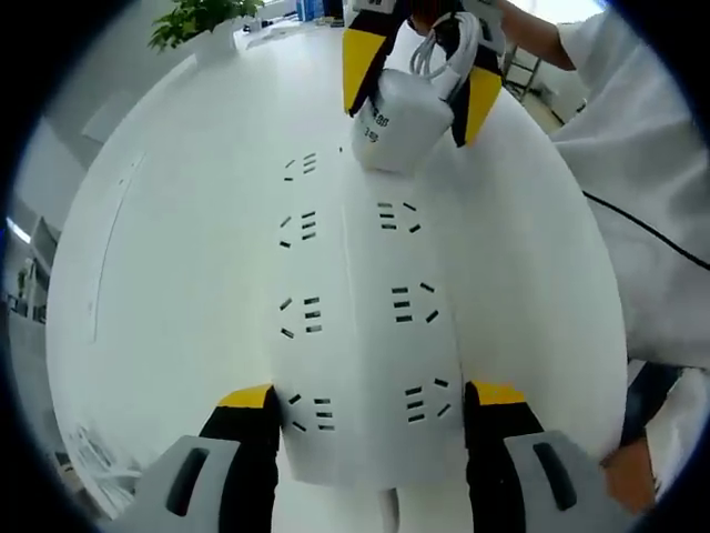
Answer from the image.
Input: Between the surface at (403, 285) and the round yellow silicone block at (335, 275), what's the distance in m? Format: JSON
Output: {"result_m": null}
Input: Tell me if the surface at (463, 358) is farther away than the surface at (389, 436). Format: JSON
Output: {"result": true}
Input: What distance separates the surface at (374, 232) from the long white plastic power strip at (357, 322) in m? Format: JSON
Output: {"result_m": 0.041}
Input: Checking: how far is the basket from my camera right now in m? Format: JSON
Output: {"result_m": null}
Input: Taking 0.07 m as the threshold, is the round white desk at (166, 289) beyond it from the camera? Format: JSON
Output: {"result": true}
